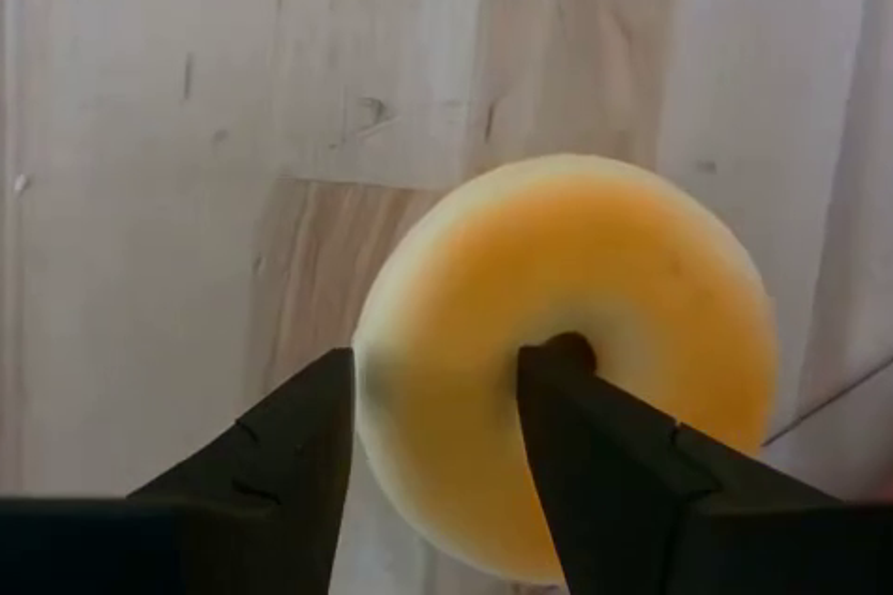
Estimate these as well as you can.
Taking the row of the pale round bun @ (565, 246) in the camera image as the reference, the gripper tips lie below it.
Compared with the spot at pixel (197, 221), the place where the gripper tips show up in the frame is lower.
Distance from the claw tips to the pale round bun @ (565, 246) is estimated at 3 cm.
